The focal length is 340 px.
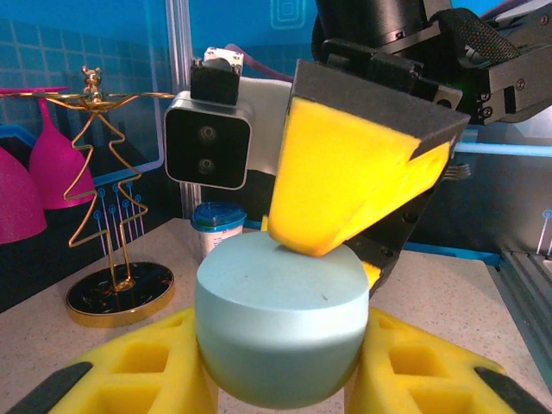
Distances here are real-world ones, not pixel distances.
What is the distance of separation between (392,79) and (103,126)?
63.5 cm

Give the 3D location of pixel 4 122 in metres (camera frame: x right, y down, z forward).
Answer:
(-0.382, -0.118, 0.468)

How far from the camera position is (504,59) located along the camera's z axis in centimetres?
18.0

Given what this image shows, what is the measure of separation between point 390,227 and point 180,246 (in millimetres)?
610

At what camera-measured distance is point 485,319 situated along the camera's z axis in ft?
1.551

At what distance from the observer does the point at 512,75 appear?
180 millimetres

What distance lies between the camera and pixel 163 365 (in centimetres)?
7.0

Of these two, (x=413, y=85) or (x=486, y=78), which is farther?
(x=486, y=78)

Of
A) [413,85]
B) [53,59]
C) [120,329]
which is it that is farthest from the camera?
[53,59]

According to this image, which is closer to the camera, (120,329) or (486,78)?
(486,78)

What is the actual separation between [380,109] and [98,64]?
66.2 centimetres

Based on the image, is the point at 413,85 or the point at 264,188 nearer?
the point at 413,85

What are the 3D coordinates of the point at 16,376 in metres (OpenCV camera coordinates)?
(-0.292, 0.192, 0.376)

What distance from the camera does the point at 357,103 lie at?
0.278 feet

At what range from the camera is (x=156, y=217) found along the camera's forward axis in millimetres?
795

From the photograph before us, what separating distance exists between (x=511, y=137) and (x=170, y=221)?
75.6cm

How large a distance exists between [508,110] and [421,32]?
0.068 metres

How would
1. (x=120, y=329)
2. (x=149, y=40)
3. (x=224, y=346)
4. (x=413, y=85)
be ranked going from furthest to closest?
(x=149, y=40), (x=120, y=329), (x=413, y=85), (x=224, y=346)

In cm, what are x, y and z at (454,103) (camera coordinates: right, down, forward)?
(6.9, -4.0, 12.8)

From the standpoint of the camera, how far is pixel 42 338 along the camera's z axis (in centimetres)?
43.4

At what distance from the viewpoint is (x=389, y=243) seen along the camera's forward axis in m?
0.157

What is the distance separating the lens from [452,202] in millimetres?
689
